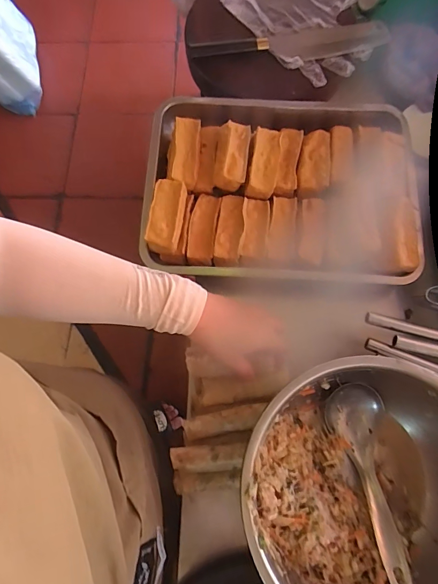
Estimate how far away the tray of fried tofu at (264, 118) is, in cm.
54.1
